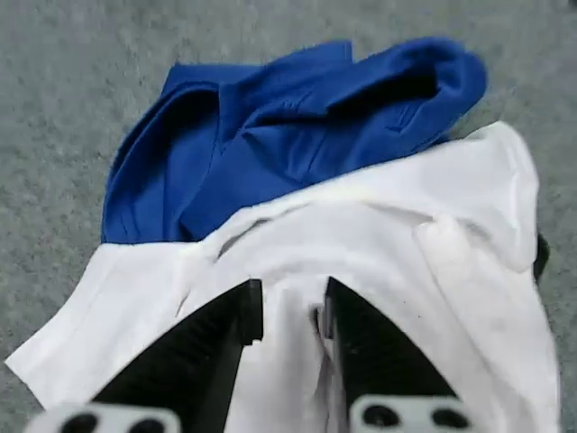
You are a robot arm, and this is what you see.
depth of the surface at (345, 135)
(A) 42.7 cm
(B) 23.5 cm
(B)
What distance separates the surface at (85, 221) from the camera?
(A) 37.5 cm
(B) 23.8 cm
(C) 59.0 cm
(B)
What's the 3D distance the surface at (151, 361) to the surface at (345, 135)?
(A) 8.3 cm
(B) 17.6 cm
(B)
